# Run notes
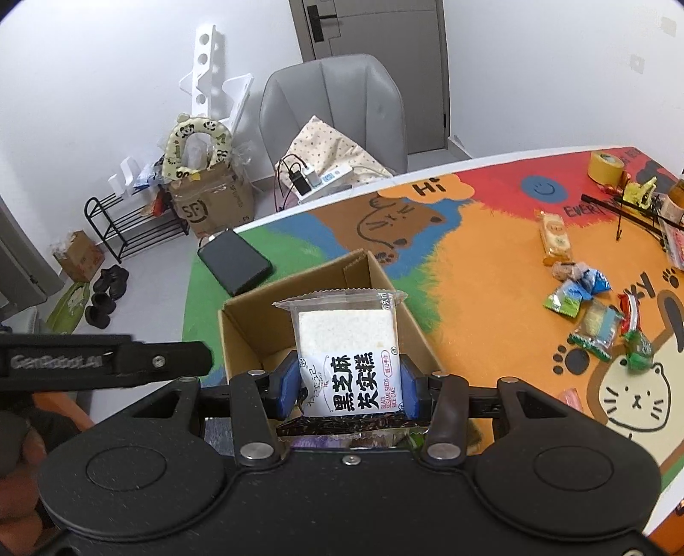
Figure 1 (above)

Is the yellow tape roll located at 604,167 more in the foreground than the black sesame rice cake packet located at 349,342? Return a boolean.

false

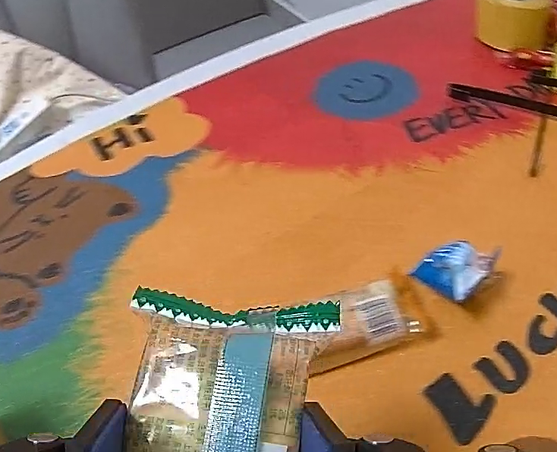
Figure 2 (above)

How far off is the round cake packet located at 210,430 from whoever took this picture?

12.6 cm

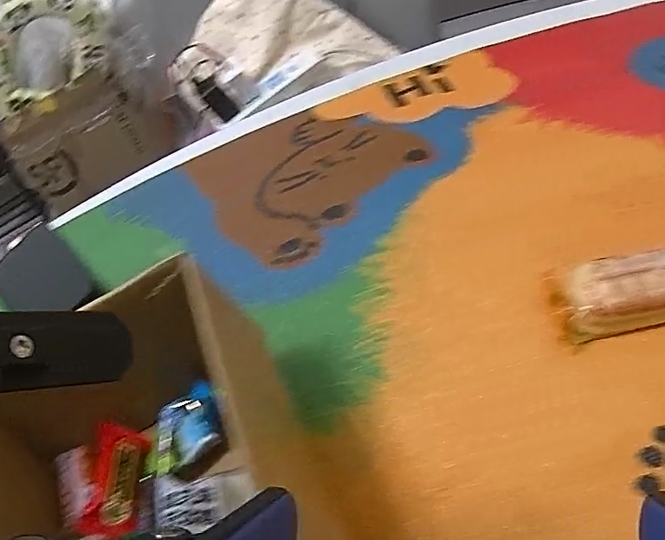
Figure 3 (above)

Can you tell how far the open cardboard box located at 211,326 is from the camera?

27.2 cm

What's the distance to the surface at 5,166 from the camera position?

185.1 cm

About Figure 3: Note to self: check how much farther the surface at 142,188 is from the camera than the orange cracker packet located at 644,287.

25.4 cm

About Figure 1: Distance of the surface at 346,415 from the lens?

11.8 cm

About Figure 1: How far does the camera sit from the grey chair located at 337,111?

97.1 cm

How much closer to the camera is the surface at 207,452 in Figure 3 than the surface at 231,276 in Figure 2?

4.9 cm

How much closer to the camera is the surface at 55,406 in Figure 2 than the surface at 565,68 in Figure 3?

16.6 cm

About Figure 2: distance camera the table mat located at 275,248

38.4 cm

